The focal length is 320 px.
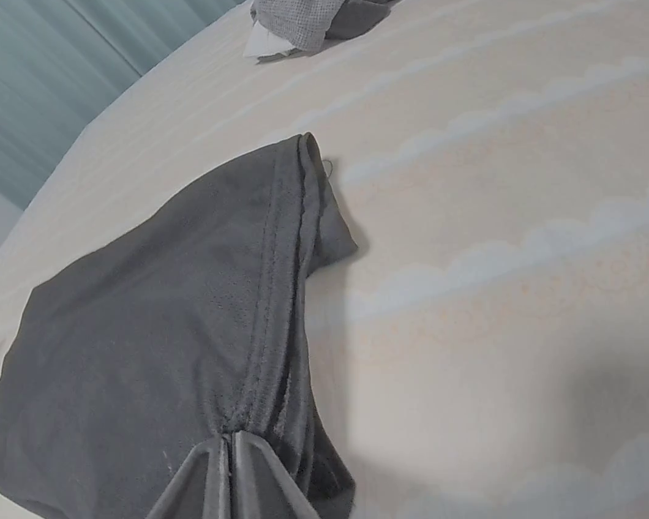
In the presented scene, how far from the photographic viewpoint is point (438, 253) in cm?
12.5

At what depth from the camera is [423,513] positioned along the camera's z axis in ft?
0.25

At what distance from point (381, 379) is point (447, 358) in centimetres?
2.2

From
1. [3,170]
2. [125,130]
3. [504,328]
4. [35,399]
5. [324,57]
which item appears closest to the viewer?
[504,328]

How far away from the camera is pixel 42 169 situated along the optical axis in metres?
1.52

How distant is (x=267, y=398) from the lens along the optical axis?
3.73 inches

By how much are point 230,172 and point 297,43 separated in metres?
0.20

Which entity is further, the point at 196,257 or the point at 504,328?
the point at 196,257

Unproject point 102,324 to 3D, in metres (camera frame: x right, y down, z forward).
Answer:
(-0.127, 0.038, 0.151)

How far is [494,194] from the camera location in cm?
12.9

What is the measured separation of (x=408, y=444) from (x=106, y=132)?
3.016 feet

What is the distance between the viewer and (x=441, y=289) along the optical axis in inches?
4.57

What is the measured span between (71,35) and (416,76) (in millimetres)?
1778

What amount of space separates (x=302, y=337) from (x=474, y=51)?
20.9 cm

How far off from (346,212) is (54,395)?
0.20 m

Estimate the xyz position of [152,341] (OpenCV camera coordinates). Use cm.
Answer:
(-7.8, 3.8, 12.8)

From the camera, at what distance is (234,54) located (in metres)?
0.44

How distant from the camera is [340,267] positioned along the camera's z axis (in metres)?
0.14

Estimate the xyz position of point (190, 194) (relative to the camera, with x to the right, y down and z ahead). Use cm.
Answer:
(-7.5, -3.9, 16.9)

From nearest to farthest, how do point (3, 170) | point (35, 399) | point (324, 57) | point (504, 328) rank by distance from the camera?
point (504, 328)
point (35, 399)
point (324, 57)
point (3, 170)

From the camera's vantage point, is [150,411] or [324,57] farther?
[324,57]

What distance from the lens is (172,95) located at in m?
0.48

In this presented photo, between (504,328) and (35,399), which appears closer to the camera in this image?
(504,328)
